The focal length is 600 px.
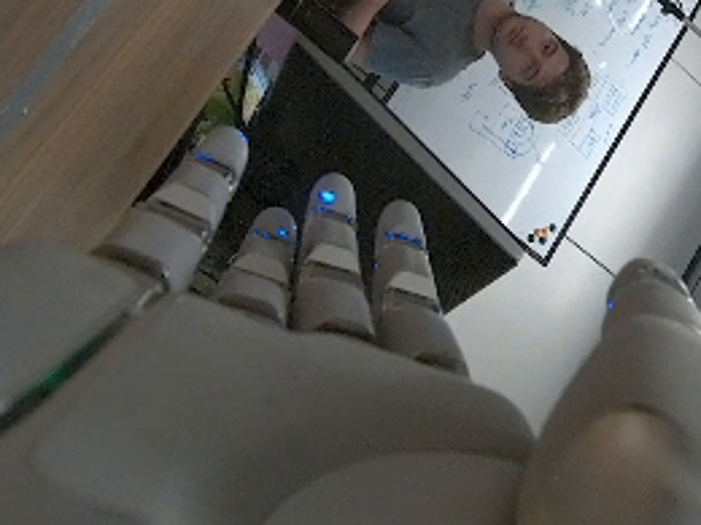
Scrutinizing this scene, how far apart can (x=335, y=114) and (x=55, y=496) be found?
70.1 cm

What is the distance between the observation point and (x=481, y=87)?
209.4cm

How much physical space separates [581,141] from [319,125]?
5.543 ft

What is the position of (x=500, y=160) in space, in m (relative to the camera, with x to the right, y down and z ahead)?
(0.562, -0.353, 2.132)

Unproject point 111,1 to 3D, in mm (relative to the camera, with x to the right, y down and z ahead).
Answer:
(-109, -115, 298)

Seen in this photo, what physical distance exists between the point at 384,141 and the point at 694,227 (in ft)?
7.181

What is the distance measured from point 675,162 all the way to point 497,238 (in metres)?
2.045

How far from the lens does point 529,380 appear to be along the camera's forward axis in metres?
2.411

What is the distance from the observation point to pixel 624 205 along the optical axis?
232.8 centimetres

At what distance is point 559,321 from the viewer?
238.1 cm

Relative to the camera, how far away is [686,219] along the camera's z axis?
2349 mm

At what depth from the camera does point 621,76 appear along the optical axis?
212.9 cm

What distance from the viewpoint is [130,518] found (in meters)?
0.057

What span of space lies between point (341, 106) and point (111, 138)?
1.148 ft

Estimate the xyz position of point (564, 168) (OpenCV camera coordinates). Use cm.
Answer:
(82.4, -33.2, 215.1)

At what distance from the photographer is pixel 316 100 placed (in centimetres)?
73.7

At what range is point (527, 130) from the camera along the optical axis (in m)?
2.125
